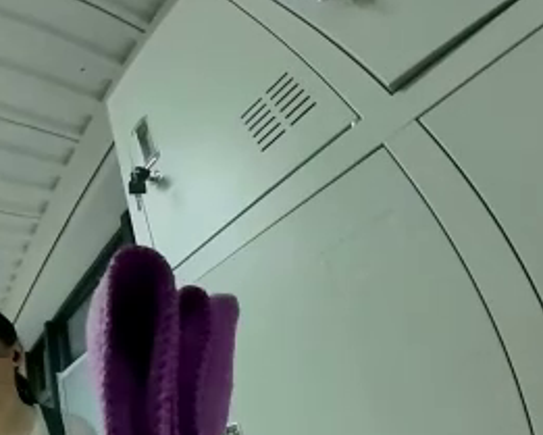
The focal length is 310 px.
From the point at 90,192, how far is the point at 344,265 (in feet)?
6.019

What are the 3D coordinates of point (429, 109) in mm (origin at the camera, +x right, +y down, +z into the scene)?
(118, -82, 244)

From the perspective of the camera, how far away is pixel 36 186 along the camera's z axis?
5.667 ft

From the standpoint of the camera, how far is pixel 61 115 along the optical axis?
4.991 feet

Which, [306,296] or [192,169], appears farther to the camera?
[192,169]

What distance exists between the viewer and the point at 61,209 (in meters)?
1.796

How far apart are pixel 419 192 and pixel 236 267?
0.164m

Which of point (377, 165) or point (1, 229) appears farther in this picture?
point (1, 229)

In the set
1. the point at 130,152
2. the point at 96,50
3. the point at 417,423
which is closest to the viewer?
the point at 417,423

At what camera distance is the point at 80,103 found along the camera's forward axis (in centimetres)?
153.9

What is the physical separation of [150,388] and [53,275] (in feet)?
8.505

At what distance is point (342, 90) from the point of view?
0.947 feet

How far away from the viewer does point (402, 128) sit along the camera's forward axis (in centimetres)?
25.0

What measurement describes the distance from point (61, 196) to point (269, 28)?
1.962 m

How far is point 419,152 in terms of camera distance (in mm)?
238

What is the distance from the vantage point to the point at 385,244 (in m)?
0.231

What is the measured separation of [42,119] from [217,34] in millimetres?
1595

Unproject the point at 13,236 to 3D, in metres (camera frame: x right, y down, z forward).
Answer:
(-1.924, 0.029, 1.894)

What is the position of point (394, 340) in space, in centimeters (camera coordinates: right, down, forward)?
(8.6, 7.6, 20.5)

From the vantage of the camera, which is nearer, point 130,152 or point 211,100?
point 211,100

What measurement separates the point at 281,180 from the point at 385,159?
90 mm

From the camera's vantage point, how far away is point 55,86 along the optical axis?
55.08 inches

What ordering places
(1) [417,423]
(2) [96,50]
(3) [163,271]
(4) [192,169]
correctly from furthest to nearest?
1. (2) [96,50]
2. (4) [192,169]
3. (1) [417,423]
4. (3) [163,271]
